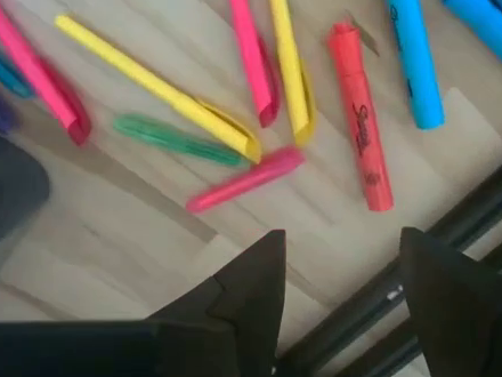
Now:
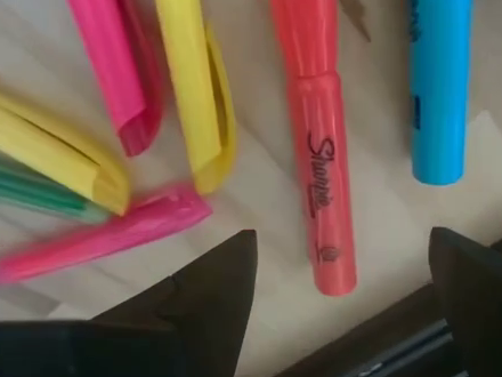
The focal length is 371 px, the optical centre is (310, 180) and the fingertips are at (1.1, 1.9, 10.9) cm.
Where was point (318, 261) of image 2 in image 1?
[367, 185]
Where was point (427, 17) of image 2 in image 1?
[404, 38]
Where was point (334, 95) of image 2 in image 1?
[364, 83]
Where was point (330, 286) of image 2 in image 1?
[375, 203]
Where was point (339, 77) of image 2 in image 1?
[365, 74]
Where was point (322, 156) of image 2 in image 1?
[362, 115]
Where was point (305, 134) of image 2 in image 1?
[351, 105]
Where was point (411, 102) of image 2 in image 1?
[406, 83]
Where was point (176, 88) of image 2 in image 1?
[286, 90]
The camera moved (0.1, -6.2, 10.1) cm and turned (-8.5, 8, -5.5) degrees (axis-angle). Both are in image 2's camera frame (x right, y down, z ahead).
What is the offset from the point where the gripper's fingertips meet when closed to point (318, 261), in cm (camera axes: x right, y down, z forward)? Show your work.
Match in image 1: (367, 185)
Lens distortion: small
Corrected for the turn = (367, 185) rotated by (8.5, -8, 5.5) degrees = (317, 133)
Disparity in y = 133 - 261 = -128 px
Pixels from centre = 133 - 180 = -47 px
Depth = (focal length * move down - pixels from centre * move ahead) / disparity = (371 * (-6.2) - (-47) * 10.1) / (-128) = (-2300.2 - (-474.7)) / (-128) = -1825.5 / (-128) = 14.3 cm
Right of the camera = (x - centre x) * depth / focal length = (318 - 310) * 14.3 / 371 = 0.3 cm
Down from the camera = (y - centre y) * depth / focal length = (261 - 180) * 14.3 / 371 = 3.1 cm
From the fingertips = (right, down, depth) - fingertips = (0.3, 3.1, 14.3) - (1.1, 1.9, 10.9) = (-0.8, 1.2, 3.4) cm
Is that point where the fingertips would close? no
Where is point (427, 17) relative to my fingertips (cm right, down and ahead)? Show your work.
Match in image 1: (404, 38)
Lens distortion: small
Corrected for the turn = (404, 38) rotated by (8.5, -8, 5.5) degrees = (371, -16)
Disparity in x = 371 - 427 = -56 px
Pixels from centre = 371 - 310 = 61 px
Depth = (focal length * move right - pixels from centre * move ahead) / disparity = (371 * 0.1 - 61 * 10.1) / (-56) = (37.1 - 616.1) / (-56) = -579 / (-56) = 10.3 cm
Right of the camera = (x - centre x) * depth / focal length = (427 - 310) * 10.3 / 371 = 3.2 cm
Down from the camera = (y - centre y) * depth / focal length = (17 - 180) * 10.3 / 371 = -4.5 cm
From the fingertips = (right, down, depth) - fingertips = (3.2, -4.5, 10.3) - (1.1, 1.9, 10.9) = (2.1, -6.4, -0.6) cm
Is that point where the fingertips would close? no
